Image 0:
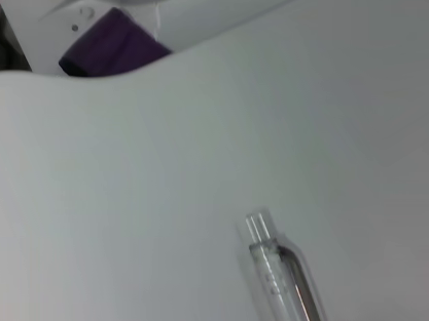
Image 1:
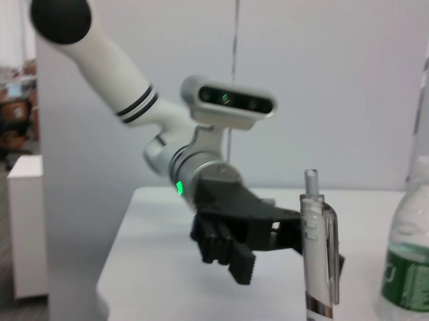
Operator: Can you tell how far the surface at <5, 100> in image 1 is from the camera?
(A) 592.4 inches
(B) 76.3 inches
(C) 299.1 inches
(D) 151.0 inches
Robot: D
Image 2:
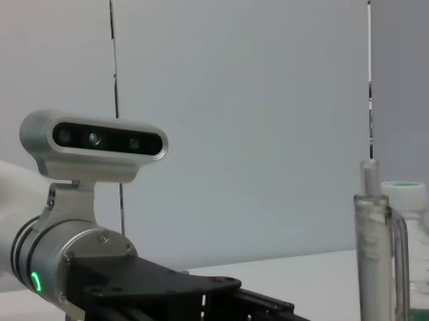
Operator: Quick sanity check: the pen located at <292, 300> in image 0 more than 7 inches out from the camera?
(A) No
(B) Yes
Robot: B
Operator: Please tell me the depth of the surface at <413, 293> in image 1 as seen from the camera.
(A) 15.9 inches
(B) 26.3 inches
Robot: A
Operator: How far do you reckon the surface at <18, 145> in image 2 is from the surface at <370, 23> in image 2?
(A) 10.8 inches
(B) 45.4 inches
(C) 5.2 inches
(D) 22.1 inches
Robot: D
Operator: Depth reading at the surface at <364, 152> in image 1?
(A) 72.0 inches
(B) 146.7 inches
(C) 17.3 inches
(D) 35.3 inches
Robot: D
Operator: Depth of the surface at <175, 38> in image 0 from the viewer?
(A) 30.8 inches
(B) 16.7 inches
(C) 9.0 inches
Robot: A
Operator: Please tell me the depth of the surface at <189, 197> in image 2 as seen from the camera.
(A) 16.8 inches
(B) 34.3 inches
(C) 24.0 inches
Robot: B
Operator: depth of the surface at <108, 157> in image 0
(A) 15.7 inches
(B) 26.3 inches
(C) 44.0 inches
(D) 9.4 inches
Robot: D
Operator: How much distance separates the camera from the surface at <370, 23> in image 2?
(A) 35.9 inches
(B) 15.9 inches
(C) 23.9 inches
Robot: A
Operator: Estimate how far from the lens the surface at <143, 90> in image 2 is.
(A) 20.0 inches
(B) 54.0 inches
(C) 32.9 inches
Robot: C
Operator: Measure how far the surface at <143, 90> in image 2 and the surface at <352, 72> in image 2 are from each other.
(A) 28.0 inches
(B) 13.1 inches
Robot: B
